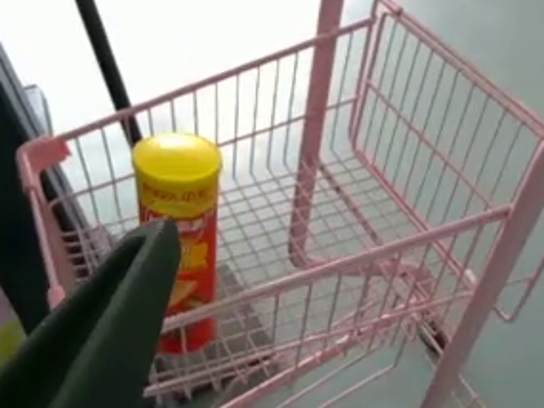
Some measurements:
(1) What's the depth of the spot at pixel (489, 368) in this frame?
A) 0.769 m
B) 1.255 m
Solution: B)
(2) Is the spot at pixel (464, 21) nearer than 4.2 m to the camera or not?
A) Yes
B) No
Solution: A)
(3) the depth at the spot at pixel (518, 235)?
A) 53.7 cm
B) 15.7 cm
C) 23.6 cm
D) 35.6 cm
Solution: A)
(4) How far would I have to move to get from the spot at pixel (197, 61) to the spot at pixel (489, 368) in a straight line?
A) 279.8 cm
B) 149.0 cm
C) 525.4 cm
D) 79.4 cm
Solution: B)
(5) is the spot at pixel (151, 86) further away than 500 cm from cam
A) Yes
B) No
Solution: B)
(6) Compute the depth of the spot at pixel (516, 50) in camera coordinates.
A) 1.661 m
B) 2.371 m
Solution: B)
